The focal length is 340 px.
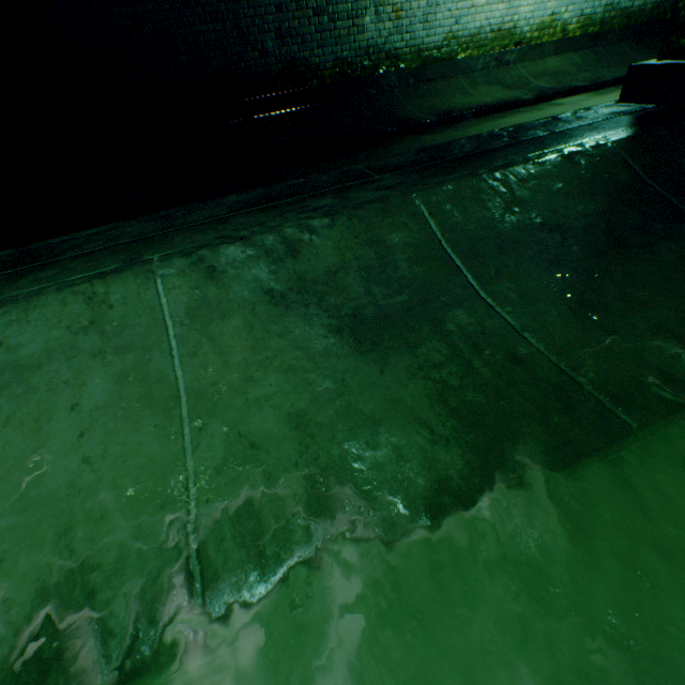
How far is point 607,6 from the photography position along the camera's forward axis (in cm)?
658

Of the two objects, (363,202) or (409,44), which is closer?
(363,202)

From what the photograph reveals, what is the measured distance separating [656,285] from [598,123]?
153cm

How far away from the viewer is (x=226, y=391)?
1229mm

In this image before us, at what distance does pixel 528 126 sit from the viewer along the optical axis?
2.47 m

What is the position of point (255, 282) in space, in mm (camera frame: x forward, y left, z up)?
(1468, 374, 259)

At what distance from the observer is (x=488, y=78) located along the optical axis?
6184 mm

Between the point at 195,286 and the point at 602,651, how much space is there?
5.40 feet

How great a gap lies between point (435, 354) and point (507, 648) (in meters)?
0.81

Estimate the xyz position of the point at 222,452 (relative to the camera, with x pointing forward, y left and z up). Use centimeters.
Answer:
(108, 38, -35)

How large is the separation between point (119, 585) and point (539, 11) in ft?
31.0

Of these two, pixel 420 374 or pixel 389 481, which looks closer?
pixel 389 481

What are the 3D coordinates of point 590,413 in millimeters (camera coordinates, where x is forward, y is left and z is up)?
(1037, -750, -216)

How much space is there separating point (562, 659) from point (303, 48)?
706 cm

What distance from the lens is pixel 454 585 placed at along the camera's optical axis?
864 mm

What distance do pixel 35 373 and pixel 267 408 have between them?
0.89 m

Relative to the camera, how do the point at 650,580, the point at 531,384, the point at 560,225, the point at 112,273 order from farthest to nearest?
the point at 560,225, the point at 112,273, the point at 531,384, the point at 650,580

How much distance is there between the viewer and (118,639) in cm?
77

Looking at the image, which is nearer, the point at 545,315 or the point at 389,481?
the point at 389,481

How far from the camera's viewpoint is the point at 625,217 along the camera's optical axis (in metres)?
1.70

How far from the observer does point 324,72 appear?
5594mm

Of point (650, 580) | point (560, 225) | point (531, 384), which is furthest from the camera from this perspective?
point (560, 225)

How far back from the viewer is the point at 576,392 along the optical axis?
3.60 ft
